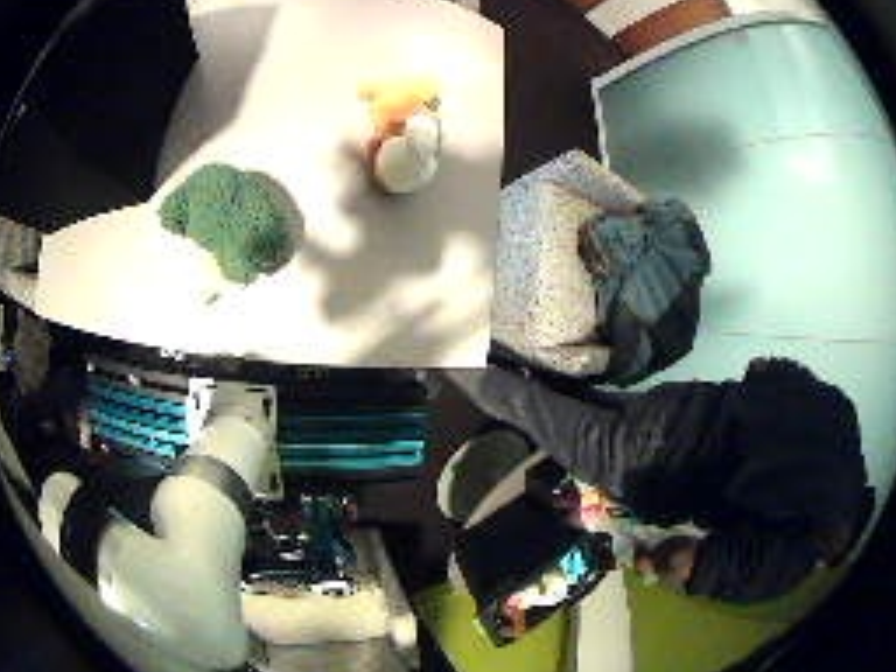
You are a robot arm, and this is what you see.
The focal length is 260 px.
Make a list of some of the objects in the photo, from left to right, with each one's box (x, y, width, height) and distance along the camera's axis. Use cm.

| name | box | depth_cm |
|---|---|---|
| green broccoli toy | [161, 164, 133, 120] | 20.0 |
| orange and white toy | [360, 77, 81, 115] | 26.8 |
| grey speckled armchair | [490, 150, 154, 228] | 89.8 |
| dark blue fabric bag | [581, 200, 129, 185] | 95.2 |

